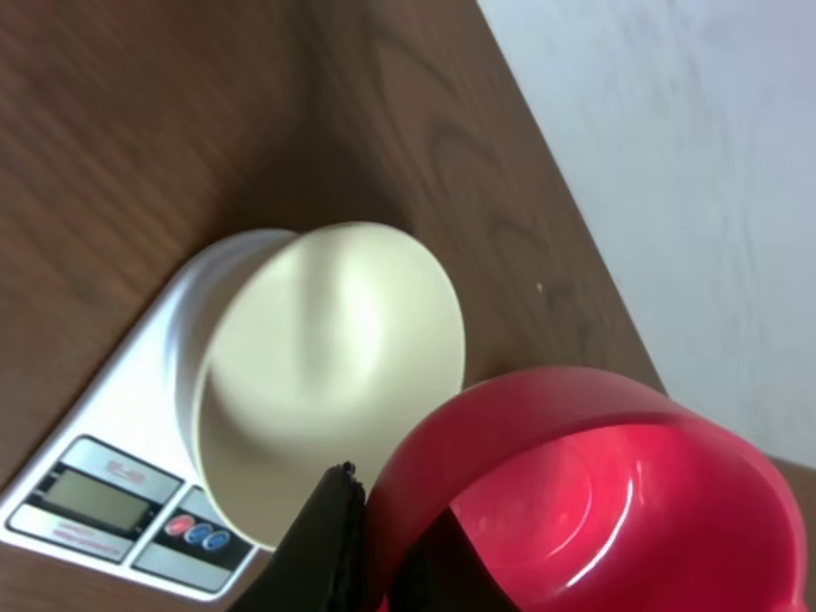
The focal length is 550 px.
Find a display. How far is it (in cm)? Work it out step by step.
Location: (79, 492)
Opposite edges: (55, 484), (138, 519)
Apparent size = √((138 - 55)² + (519 - 484)²) = 90 px
Physical size ≈ 4.8 cm
Depth = focal length · physical size / apparent size = 550 · 4.8 / 90 = 29.3 cm
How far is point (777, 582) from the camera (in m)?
0.102
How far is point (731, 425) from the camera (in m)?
0.853
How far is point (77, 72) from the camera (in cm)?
26.0
